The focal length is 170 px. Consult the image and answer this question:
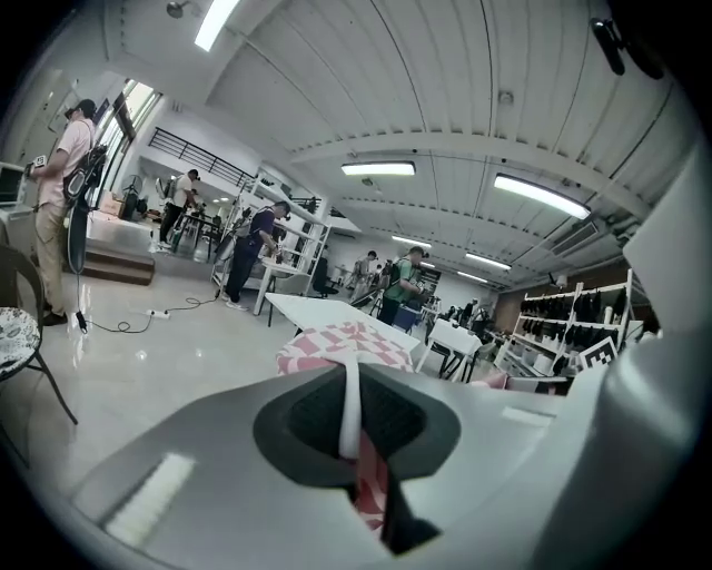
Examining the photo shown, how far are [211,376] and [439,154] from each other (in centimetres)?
339.8

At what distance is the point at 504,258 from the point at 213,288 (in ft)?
22.801

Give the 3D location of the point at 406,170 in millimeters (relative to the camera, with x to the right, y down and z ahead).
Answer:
(732, -1464, 1920)

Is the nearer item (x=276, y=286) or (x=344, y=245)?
(x=276, y=286)

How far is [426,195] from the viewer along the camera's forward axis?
2911 mm

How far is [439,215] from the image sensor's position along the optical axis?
3.312 meters

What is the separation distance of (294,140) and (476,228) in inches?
161.12

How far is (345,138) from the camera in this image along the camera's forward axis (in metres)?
2.100

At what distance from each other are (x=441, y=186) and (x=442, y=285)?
3.555m

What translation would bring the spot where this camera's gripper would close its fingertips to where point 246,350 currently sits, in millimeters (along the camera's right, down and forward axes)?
(-1017, 609, 1290)

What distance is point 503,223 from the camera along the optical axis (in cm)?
251.2

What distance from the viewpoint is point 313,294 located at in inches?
165.12

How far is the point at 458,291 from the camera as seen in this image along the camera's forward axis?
4924mm

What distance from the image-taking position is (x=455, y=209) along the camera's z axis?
294.4 centimetres

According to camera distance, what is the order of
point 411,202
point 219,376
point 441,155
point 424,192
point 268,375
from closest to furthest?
1. point 219,376
2. point 268,375
3. point 441,155
4. point 424,192
5. point 411,202

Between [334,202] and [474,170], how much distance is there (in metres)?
3.483

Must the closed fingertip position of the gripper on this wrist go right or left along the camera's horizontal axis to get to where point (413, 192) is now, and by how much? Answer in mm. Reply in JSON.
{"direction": "right", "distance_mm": 1223}

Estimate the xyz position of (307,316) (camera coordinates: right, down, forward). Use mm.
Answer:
(-201, 162, 751)

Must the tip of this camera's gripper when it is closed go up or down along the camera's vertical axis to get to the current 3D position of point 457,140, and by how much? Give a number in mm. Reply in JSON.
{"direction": "up", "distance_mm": 1636}

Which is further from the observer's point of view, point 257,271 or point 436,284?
point 436,284

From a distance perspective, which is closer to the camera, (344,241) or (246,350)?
(246,350)

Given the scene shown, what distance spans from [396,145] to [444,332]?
2.520 m

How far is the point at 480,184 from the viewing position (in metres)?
1.942

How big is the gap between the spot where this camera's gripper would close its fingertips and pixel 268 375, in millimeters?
1515

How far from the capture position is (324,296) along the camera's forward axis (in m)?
4.096

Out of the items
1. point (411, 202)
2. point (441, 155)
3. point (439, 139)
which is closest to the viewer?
point (439, 139)

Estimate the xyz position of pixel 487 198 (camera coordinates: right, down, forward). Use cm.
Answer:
(225.6, -137.1, 214.9)
